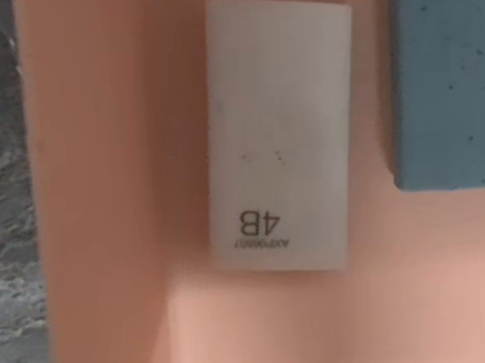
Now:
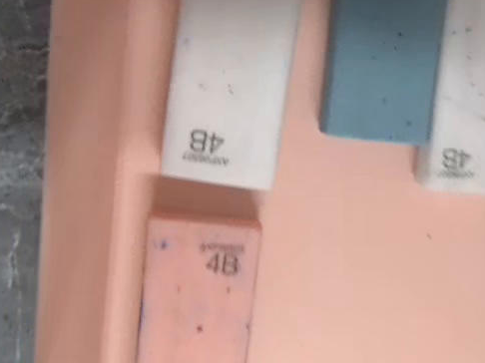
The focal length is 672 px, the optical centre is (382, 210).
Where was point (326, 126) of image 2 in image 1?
[403, 180]
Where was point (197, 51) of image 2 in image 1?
[233, 117]
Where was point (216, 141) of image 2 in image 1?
[270, 220]
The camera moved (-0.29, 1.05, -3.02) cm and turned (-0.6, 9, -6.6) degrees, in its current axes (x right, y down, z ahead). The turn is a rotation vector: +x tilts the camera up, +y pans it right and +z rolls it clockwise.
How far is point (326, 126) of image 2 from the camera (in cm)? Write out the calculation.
Same point in image 1: (403, 180)
Lens distortion: small, but non-square pixels can throw off triangulation
Estimated depth ≈ 14.9 cm
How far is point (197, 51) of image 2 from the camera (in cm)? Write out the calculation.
Same point in image 1: (233, 117)
Lens distortion: small, but non-square pixels can throw off triangulation
Estimated depth ≈ 13.6 cm
